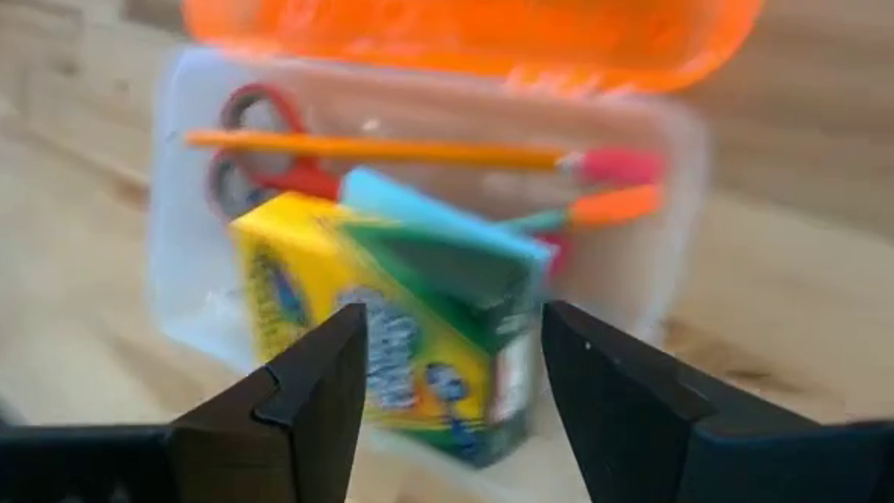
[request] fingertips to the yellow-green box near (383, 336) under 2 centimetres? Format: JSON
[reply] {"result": false}
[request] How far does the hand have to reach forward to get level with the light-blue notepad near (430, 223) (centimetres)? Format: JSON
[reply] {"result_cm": 5.9}
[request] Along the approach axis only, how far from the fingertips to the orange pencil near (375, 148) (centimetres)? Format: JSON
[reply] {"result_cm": 10.7}
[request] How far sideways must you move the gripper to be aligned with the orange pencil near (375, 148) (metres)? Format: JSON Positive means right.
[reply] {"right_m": -0.027}
